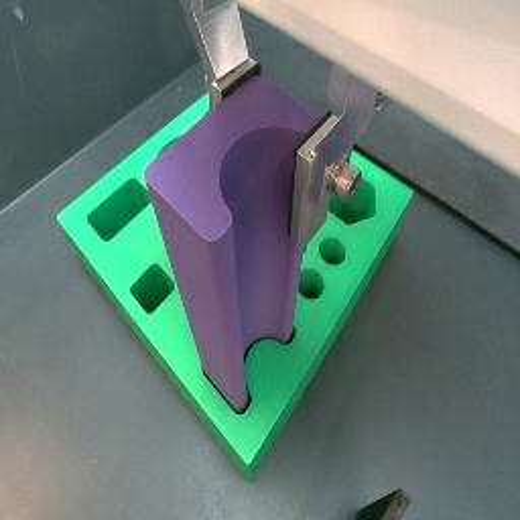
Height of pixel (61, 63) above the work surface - 7.0 cm.
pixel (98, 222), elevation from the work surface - 3.7 cm.
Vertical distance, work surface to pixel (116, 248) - 5.0 cm.
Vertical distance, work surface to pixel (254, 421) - 5.0 cm.
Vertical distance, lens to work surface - 25.7 cm.
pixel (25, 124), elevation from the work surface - 4.5 cm.
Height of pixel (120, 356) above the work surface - 0.0 cm.
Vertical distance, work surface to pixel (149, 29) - 5.7 cm.
